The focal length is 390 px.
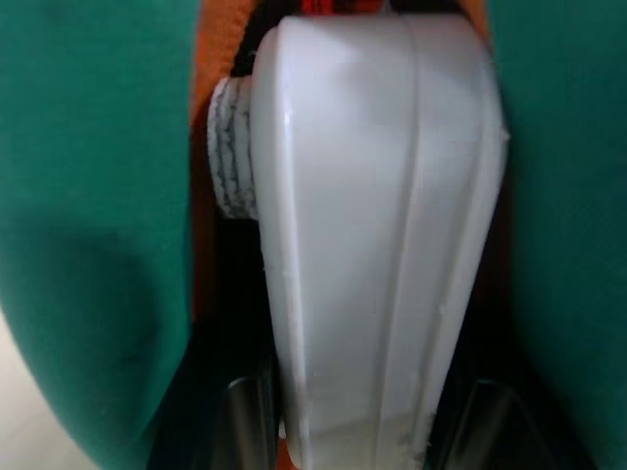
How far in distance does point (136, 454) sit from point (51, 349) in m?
0.024

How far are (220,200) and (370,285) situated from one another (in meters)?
0.027

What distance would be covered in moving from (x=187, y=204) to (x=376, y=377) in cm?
4.0

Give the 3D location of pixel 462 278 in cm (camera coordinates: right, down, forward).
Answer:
(2.2, 0.6, 5.6)

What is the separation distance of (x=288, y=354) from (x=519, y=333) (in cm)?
3.7

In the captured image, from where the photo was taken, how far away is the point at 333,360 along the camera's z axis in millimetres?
61

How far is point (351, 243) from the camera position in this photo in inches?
2.15

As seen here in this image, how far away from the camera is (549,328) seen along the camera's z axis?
2.23 inches

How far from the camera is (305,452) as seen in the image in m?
0.072

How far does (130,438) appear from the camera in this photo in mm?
66

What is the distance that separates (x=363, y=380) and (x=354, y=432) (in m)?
0.013

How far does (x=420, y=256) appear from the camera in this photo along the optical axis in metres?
0.055

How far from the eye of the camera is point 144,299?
0.190ft

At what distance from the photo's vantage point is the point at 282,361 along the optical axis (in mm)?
63

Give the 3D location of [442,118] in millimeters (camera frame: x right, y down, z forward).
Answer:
(17, -16, 52)

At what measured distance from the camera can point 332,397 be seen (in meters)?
0.065

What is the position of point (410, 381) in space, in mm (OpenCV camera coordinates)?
(16, 24, 62)

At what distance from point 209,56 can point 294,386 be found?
54mm
